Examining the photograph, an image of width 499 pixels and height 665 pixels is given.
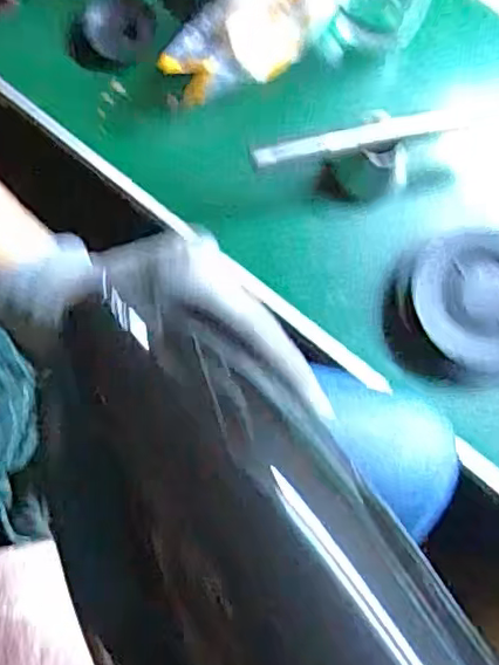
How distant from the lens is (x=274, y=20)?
56.8 centimetres

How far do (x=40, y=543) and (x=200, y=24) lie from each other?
42.1cm

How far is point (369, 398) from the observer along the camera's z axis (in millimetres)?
503

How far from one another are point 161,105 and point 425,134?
0.22 metres

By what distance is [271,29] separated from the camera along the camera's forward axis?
570 millimetres

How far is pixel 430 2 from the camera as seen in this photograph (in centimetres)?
59.3

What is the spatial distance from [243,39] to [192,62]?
5.8 cm

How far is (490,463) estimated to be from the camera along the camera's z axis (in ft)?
1.84

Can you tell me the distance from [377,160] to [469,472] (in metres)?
0.25

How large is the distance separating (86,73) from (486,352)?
40.2cm

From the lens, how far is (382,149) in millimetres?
541

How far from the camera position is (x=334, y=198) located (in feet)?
1.94

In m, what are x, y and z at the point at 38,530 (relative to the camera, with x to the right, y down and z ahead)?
(-0.159, 0.146, 0.514)

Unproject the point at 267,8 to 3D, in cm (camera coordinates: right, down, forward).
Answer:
(1.3, -26.1, 56.0)

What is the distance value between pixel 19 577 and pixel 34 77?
406 millimetres

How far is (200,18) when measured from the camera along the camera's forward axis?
54.6 cm

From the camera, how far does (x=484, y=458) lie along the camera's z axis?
1.840 ft

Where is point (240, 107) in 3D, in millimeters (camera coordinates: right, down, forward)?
(-9, -188, 578)
